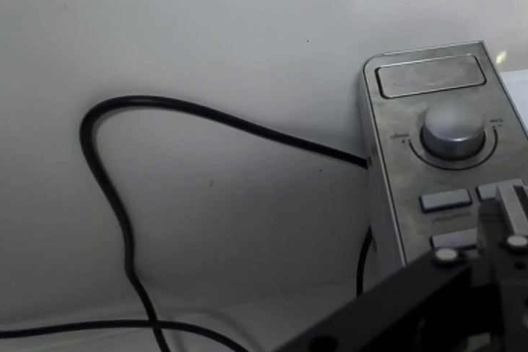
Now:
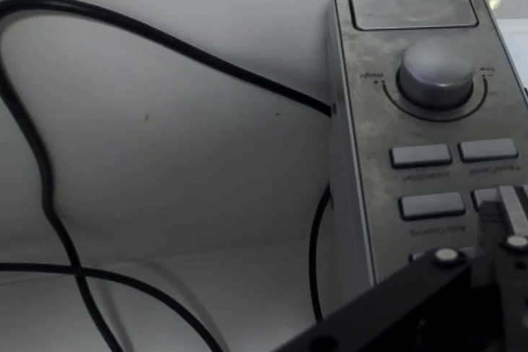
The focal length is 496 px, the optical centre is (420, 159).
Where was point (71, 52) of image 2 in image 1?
[151, 136]
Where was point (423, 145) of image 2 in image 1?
[446, 191]
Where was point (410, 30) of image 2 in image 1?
[428, 94]
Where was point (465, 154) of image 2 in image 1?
[483, 195]
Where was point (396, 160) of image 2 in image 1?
[425, 205]
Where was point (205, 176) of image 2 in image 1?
[261, 230]
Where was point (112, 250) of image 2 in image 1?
[182, 302]
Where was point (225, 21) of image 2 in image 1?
[273, 98]
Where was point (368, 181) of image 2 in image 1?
[404, 225]
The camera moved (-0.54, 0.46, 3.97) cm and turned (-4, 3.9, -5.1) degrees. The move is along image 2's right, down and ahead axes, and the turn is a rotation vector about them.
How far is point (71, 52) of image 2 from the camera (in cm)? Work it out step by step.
Match in image 1: (151, 136)
Lens distortion: small
Without the rotation = (151, 136) rotated by (4, -3.9, 5.1) degrees = (108, 73)
Shift in x = 108 - 71 = 37 px
Pixels from centre = 108 - 420 = -312 px
Depth = (focal length × move right - pixels from centre × move ahead) / shift = (496 × (-0.54) - (-312) × 3.97) / 37 = (-267.84 - (-1238.64)) / 37 = 970.8 / 37 = 26.2 cm
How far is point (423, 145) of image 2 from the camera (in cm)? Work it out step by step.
Match in image 1: (446, 191)
Lens distortion: small
Without the rotation = (446, 191) rotated by (4, -3.9, 5.1) degrees = (411, 157)
Shift in x = 411 - 423 = -12 px
Pixels from centre = 411 - 420 = -9 px
Depth = (focal length × move right - pixels from centre × move ahead) / shift = (496 × (-0.54) - (-9) × 3.97) / (-12) = (-267.84 - (-35.73)) / (-12) = -232.11 / (-12) = 19.3 cm
